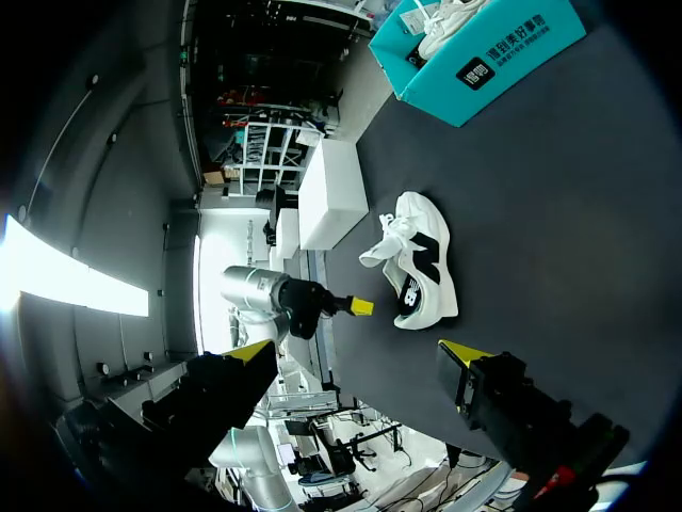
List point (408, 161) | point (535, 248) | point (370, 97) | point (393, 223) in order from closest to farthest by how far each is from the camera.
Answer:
point (535, 248) → point (393, 223) → point (408, 161) → point (370, 97)

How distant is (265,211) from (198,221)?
1.693 metres

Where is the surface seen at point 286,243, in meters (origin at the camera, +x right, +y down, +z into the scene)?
(-0.549, -0.145, 1.672)

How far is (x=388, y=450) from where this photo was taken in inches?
74.91

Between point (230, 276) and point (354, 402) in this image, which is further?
point (354, 402)

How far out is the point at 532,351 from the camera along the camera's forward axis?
25.0cm

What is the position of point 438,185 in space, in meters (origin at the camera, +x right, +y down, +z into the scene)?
(0.174, -0.165, 0.436)

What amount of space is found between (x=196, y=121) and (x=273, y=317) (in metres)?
4.547

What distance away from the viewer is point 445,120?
34.1 cm

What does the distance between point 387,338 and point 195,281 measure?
4.844 metres

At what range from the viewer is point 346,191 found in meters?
0.686

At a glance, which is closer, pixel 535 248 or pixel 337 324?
pixel 535 248

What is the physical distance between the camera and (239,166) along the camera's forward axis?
11.457 feet

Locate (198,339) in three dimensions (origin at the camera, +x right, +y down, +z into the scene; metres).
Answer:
(-3.367, 1.644, 3.685)

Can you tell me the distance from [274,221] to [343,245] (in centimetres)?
332.6

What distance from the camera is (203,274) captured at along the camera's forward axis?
4045mm

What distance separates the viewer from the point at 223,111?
7.434 ft

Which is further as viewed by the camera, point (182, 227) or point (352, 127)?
point (182, 227)

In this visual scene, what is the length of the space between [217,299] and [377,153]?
471.9 cm

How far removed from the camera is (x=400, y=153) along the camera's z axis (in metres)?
0.544

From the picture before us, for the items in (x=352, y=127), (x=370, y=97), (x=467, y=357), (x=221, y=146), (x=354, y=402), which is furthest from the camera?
(x=221, y=146)

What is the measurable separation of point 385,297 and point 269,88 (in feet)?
12.573

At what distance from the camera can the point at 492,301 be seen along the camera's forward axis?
33.0 centimetres
